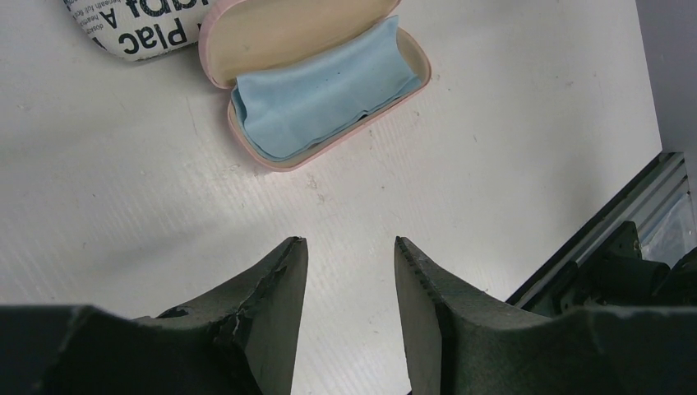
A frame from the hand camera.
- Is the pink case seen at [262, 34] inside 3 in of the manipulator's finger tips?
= No
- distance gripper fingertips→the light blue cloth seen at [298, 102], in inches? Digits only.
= 5.2
